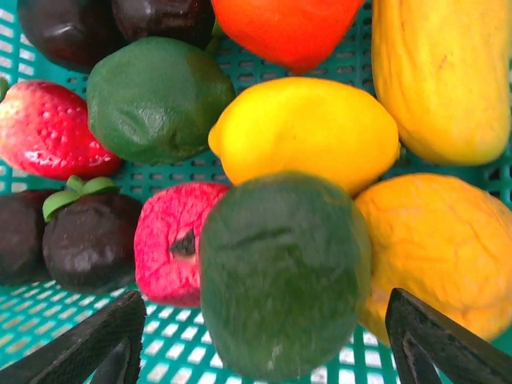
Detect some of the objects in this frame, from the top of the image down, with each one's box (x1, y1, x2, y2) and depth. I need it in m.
1. green plastic basket: [0, 0, 512, 384]; 0.139 m
2. yellow papaya: [372, 0, 512, 166]; 0.121 m
3. orange-red toy fruit: [212, 0, 364, 75]; 0.136 m
4. yellow papaya: [209, 77, 400, 195]; 0.126 m
5. dark green avocado: [199, 172, 371, 382]; 0.085 m
6. yellow papaya: [355, 173, 512, 345]; 0.102 m
7. red toy apple: [134, 182, 230, 307]; 0.138 m

